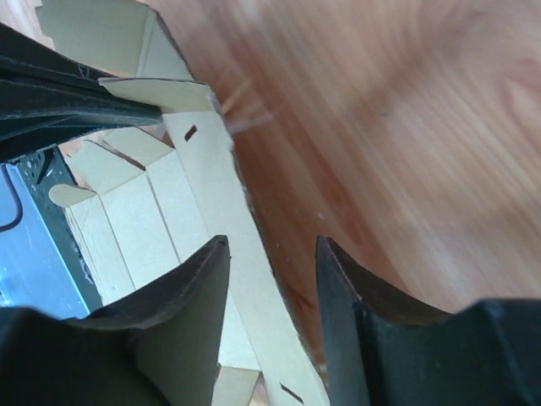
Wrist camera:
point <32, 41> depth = 0.124 m
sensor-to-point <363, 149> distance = 0.176 m
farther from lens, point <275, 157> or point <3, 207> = point <3, 207>
